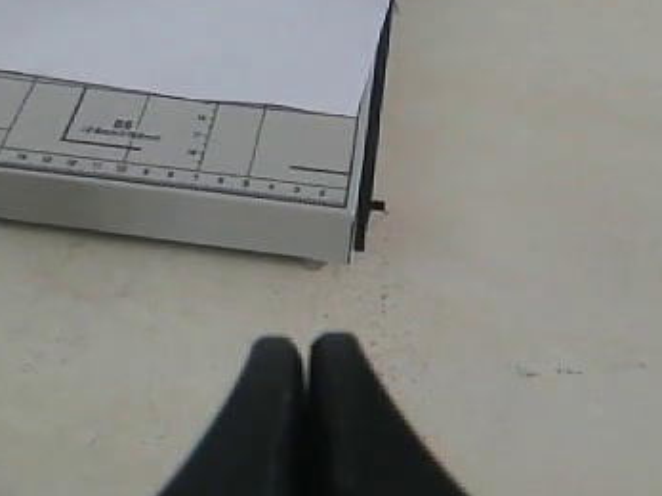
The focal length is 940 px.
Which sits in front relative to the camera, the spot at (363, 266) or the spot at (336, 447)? the spot at (336, 447)
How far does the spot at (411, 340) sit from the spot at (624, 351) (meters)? 0.082 m
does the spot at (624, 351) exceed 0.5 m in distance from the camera no
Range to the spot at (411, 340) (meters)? 0.372 m
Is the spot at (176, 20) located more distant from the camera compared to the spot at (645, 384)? yes
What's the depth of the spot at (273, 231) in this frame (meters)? 0.374 m
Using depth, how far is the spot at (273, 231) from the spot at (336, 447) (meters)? 0.284 m
